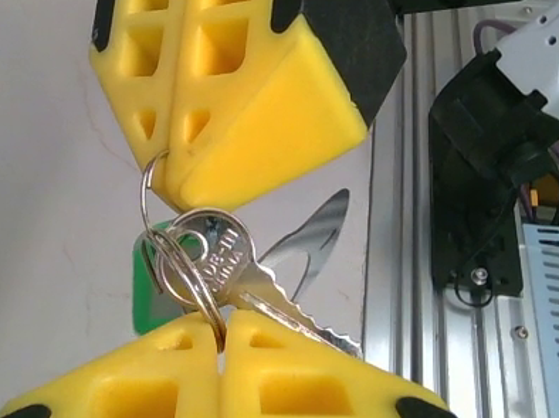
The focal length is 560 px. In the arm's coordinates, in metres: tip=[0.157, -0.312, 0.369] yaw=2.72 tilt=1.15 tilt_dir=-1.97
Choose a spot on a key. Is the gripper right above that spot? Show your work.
Key: pixel (229, 265)
Going straight down, the gripper lands: below the image
Error right in the image ≈ 0.000 m
Error up in the image ≈ 0.017 m
Image right, in the arm's axes = (cos(yaw), sin(yaw)) = (cos(2.72), sin(2.72)) = (-0.912, 0.409)
Image up, in the arm's axes = (-sin(yaw), cos(yaw)) = (-0.409, -0.912)
Move = error right × image right + error up × image up = 0.000 × (-0.912, 0.409) + 0.017 × (-0.409, -0.912) = (-0.007, -0.016) m
New position = tip + move = (0.157, -0.312) + (-0.007, -0.016) = (0.150, -0.328) m
Length of the move = √((-0.007)² + (-0.016)²) = 0.017 m
Lined up (within 0.02 m)? 0.017 < 0.02, so yes
